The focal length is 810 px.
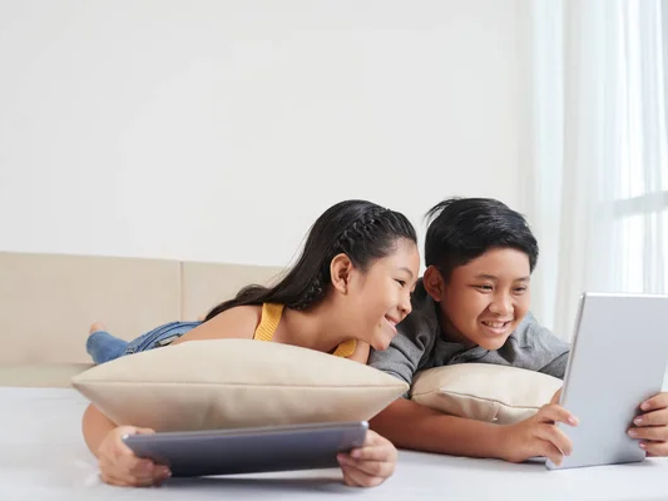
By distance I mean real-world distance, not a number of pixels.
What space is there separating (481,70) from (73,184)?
187cm

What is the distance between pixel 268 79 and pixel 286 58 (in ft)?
0.41

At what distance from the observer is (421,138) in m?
3.55

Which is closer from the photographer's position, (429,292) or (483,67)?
(429,292)

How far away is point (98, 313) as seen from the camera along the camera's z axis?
261 cm

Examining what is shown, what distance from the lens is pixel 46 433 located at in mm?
1281

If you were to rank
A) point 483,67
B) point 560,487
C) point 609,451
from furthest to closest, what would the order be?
point 483,67, point 609,451, point 560,487

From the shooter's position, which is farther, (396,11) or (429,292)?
(396,11)

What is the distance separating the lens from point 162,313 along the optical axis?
8.78ft

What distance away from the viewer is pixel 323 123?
3.37m

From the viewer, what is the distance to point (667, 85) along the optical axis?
2684 millimetres

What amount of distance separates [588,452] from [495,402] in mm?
171

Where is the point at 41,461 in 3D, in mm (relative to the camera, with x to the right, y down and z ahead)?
(-359, 260, 1007)

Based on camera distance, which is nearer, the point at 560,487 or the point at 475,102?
the point at 560,487

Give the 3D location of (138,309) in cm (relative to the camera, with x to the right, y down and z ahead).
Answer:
(-63, 19, 265)

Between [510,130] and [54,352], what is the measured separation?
2.20 meters

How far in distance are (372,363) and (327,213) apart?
0.34m

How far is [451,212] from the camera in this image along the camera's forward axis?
153 cm

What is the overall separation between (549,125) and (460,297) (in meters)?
2.27

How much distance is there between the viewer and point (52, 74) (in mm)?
2998

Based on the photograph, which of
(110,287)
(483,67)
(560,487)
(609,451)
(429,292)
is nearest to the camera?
(560,487)

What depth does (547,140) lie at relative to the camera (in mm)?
3501

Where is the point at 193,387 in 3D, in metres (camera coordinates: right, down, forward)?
(-0.15, 0.14, 0.86)
